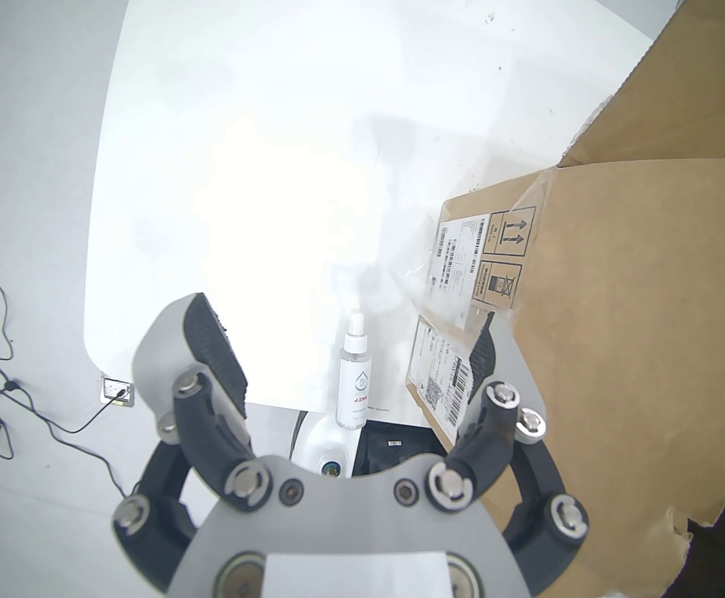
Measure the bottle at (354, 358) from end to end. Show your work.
Actual size ~ 14.1 cm
Endpoints: (350, 429), (358, 311)
Apparent size = sqrt((358 - 350)**2 + (429 - 311)**2) = 118 px
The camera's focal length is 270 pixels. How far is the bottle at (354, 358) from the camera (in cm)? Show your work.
Distance from the camera = focal length * actual size / apparent size = 270 * 14.1 / 118 = 32.3 cm
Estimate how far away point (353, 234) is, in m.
0.309
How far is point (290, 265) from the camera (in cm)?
30.8
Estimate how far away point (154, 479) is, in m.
0.073
